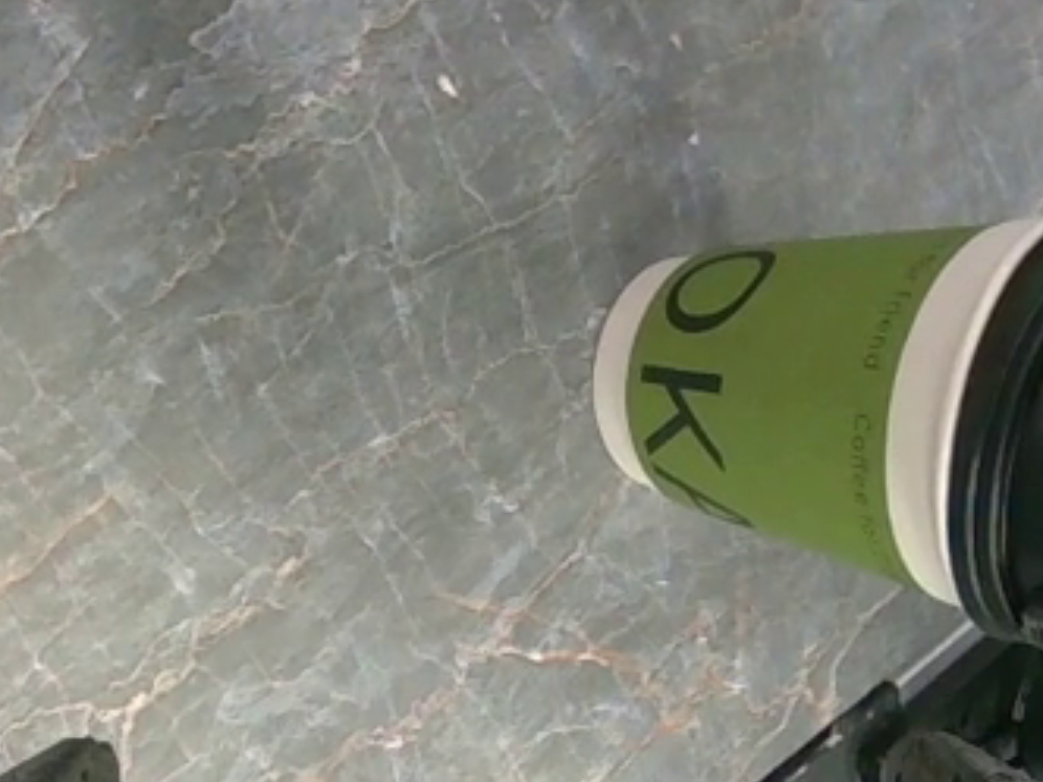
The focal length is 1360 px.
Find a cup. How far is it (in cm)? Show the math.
Location: (805, 406)
Edge pixels: (906, 233), (948, 601)
Apparent size = sqrt((948 - 906)^2 + (601 - 233)^2) = 370 px
Real size: about 7.7 cm
Depth = focal length * real size / apparent size = 1360 * 7.7 / 370 = 28.3 cm
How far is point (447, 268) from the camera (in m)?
0.30
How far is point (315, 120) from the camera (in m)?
0.27
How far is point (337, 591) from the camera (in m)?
0.30
